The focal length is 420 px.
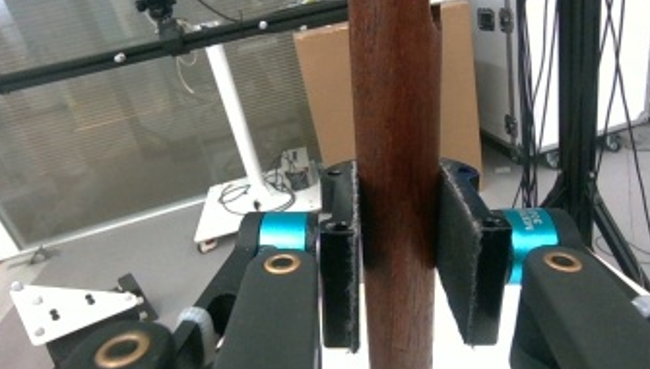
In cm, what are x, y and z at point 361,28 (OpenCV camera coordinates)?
(0.7, -3.1, 8.3)

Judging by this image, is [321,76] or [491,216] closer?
[491,216]

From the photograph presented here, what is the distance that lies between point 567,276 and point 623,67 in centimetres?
254.5

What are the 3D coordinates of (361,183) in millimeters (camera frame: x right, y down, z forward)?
(9, 0, 96)

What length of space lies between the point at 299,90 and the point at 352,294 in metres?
2.508

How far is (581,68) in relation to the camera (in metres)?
1.162

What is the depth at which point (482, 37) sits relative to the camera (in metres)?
2.118

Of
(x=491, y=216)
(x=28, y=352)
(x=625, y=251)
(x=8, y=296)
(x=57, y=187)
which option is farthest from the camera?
(x=57, y=187)

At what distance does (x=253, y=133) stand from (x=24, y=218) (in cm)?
141.3

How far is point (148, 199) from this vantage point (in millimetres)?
2654

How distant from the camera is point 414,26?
8.0 centimetres

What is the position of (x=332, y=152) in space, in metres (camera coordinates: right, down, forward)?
(0.041, -0.152, 1.997)

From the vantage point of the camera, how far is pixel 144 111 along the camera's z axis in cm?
247.1

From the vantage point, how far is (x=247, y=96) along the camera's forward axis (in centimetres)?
247.5

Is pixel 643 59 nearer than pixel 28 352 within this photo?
No

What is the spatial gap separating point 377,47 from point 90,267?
8.390 feet

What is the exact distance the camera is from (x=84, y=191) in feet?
8.417

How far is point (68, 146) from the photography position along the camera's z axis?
2463 millimetres

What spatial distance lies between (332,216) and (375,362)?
0.065 meters

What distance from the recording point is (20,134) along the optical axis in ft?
7.867

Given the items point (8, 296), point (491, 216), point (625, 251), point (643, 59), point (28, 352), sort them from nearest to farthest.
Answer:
point (491, 216), point (625, 251), point (28, 352), point (643, 59), point (8, 296)

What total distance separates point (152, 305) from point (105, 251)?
2.470 ft

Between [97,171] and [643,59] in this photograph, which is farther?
[97,171]
